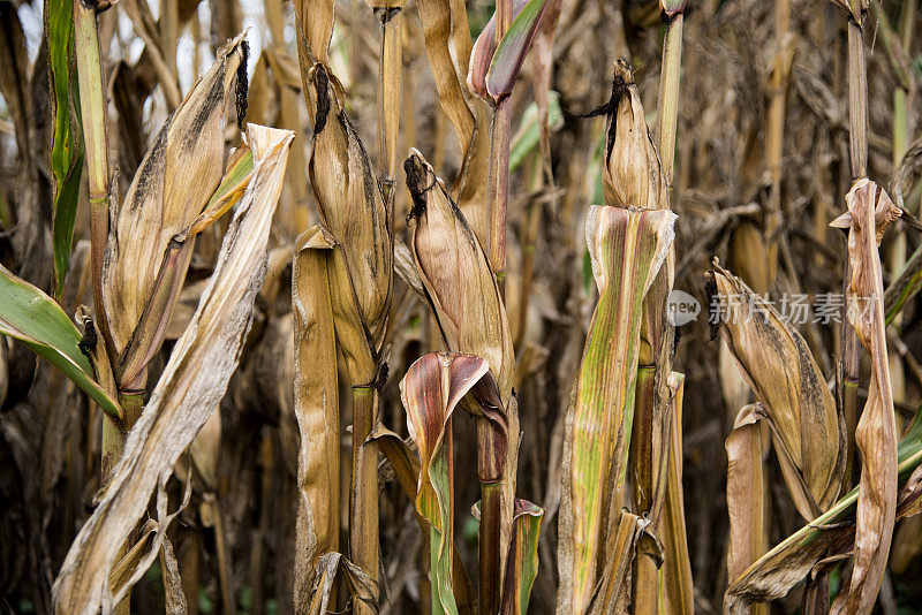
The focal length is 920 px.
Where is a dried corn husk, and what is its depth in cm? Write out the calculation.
Position in the image: (168, 206)
Endpoints: (116, 376), (241, 33)
Size in the image = √((241 - 116)² + (376 - 33)²) = 365 px
True size ≈ 25.6 cm
Depth = focal length · true size / size in the image = 920 · 25.6 / 365 = 64.5 cm
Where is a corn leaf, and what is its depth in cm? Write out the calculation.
Position in the image: (312, 410)
Endpoints: (305, 607), (316, 227)
Size in the image = √((316 - 305)² + (607 - 227)²) = 380 px
True size ≈ 28.9 cm
Depth = focal length · true size / size in the image = 920 · 28.9 / 380 = 70.0 cm
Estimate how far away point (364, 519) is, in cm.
68.9
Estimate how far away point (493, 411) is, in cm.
65.4
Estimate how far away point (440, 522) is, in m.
0.645
